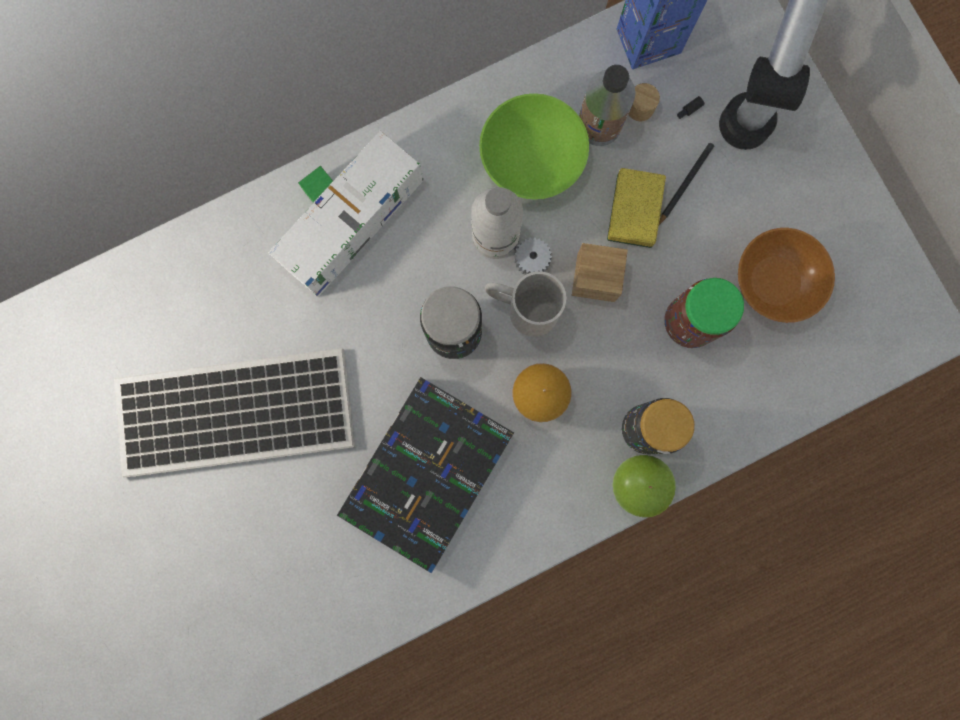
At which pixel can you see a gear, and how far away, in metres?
[533,250], 1.119 metres

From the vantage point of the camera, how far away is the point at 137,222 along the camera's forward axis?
169.8 cm

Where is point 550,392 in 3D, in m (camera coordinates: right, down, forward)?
(0.087, 0.040, 1.052)

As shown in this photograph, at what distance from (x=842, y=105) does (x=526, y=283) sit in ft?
1.843

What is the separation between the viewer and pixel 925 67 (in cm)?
103.7

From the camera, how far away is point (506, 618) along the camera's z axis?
1951 mm

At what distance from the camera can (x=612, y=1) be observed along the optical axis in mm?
2121

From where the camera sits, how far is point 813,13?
958 mm

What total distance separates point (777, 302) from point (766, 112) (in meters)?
0.245

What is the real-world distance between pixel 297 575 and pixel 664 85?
32.25 inches

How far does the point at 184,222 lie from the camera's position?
1.147 metres

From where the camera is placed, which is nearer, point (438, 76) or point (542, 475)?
point (542, 475)

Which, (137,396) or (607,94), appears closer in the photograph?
(607,94)

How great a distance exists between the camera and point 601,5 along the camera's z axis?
1785 millimetres

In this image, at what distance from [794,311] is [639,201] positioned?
24.9 centimetres

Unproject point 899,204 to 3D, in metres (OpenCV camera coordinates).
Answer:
(0.600, -0.222, 1.217)

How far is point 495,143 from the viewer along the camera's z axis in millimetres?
1143

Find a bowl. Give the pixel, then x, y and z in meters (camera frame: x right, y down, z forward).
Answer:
(534, 146), at (0.074, -0.290, 1.155)

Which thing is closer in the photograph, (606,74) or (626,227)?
(606,74)
